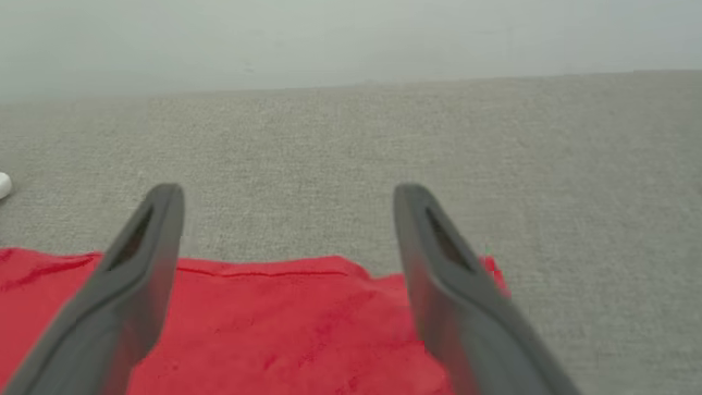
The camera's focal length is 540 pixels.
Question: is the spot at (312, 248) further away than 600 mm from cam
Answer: No.

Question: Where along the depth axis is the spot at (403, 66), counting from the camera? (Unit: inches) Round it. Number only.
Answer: 22

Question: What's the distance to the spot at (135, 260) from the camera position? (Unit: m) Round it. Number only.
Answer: 0.08

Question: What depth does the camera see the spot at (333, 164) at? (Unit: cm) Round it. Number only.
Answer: 32

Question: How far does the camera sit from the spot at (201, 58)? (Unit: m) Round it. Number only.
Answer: 0.56

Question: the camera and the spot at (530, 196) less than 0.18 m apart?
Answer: No.

